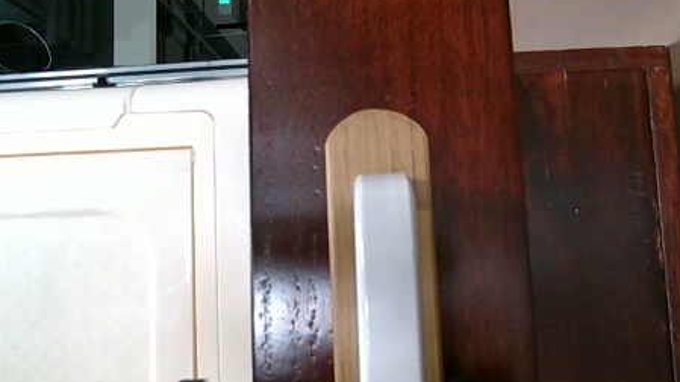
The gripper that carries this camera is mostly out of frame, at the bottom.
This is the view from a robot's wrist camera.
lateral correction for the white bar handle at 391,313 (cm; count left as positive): -1.7
